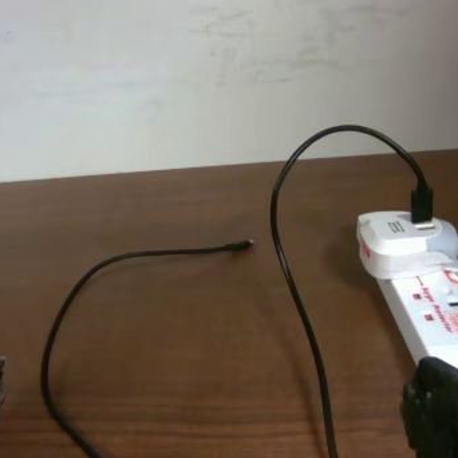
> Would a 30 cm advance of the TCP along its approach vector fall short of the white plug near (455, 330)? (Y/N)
N
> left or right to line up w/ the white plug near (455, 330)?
My answer: right.
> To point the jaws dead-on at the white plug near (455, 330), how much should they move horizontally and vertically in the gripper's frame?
Shift 16.5 cm right and 11.7 cm down.
